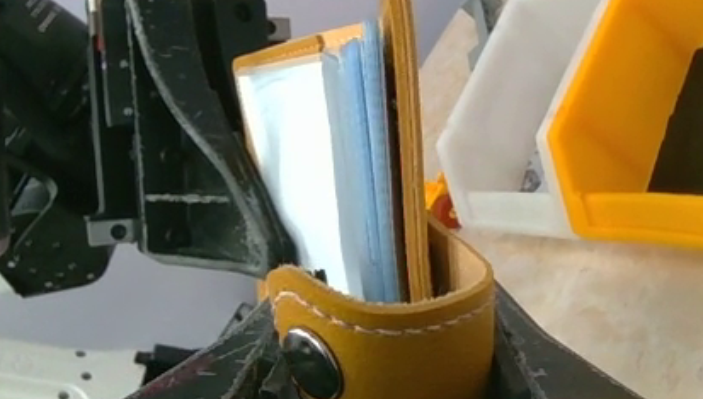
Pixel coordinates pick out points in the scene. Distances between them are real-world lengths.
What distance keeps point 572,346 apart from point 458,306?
360mm

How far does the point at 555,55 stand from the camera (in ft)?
1.816

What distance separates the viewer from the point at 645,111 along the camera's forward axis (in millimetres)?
443

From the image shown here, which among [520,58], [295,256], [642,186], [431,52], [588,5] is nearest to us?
[295,256]

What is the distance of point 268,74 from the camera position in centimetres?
21.1

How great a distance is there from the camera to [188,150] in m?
0.276

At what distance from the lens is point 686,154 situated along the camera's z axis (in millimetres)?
424

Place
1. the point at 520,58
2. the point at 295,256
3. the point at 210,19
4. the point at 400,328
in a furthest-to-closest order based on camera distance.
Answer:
the point at 520,58, the point at 210,19, the point at 295,256, the point at 400,328

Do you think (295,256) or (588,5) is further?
(588,5)

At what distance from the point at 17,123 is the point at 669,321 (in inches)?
13.44

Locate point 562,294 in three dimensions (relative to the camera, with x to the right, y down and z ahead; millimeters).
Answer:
(135, 60, 463)

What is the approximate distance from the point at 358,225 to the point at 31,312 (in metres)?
0.780

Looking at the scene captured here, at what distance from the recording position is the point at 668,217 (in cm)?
37.0

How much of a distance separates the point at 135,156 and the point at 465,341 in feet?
0.680

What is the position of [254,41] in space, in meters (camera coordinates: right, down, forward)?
(-0.036, -0.060, 0.284)

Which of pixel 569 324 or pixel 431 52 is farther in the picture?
pixel 431 52

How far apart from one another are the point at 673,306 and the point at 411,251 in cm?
33.0

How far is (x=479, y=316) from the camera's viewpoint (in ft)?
0.340

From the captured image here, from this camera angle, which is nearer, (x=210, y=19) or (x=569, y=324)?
(x=210, y=19)

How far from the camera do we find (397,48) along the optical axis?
10.5 centimetres

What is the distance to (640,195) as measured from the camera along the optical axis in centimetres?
38.4

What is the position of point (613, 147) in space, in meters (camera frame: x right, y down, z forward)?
(0.158, -0.031, 0.432)

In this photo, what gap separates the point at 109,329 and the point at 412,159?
79.5cm
